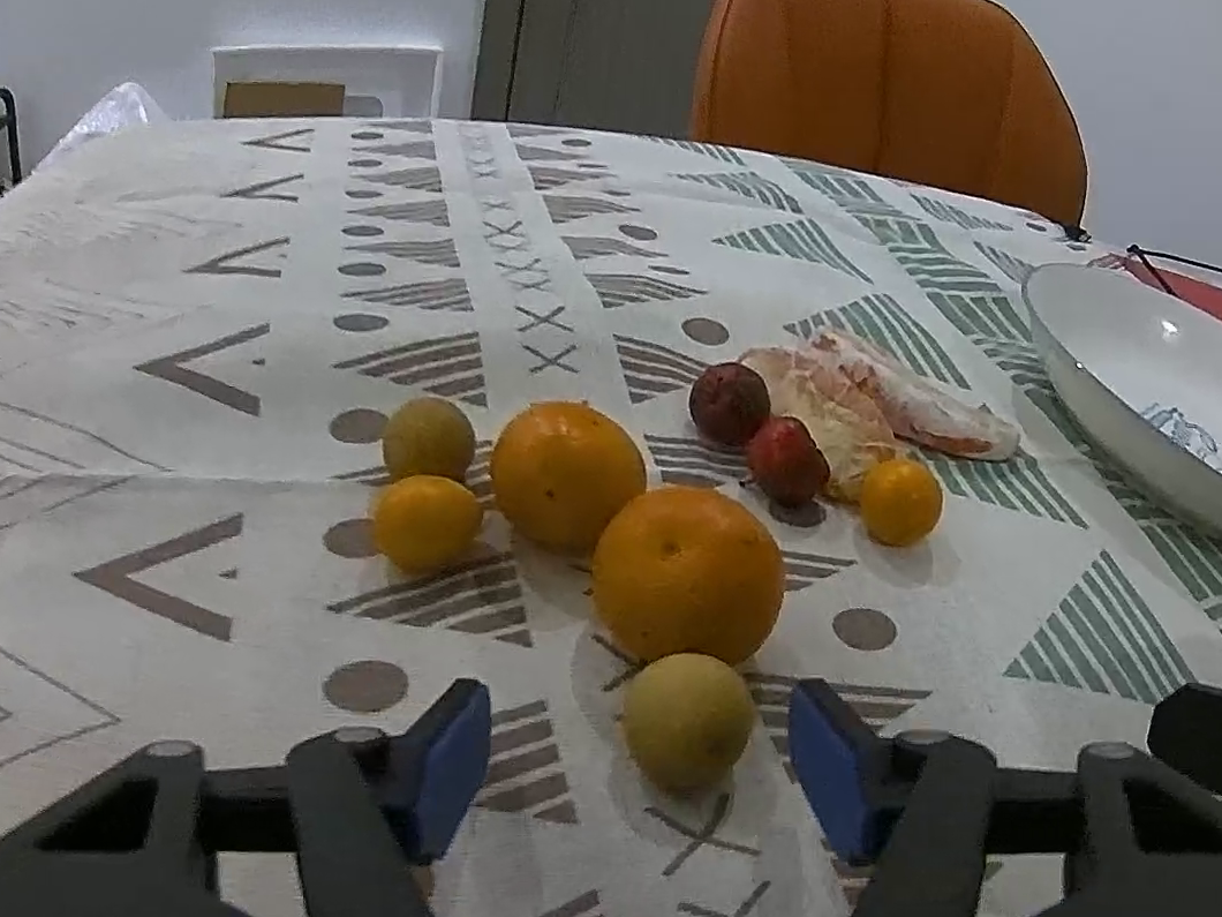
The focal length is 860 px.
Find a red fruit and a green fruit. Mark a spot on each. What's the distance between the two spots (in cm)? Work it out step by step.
Red fruit: pixel (784, 459), depth ~ 24.7 cm
Green fruit: pixel (425, 434), depth ~ 22.0 cm
Offset across the image ~ 9.8 cm
Depth offset = 24.7 - 22.0 = 2.7 cm
Straight-line distance = sqrt(offset across the image**2 + depth offset**2) = sqrt(9.8**2 + 2.7**2) = 10.2 cm
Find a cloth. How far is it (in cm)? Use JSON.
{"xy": [54, 521], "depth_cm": 19.0}
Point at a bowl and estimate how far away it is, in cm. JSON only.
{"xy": [1194, 407], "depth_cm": 37.2}
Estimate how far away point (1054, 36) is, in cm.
120.4
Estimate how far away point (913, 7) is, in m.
0.782
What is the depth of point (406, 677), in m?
0.183
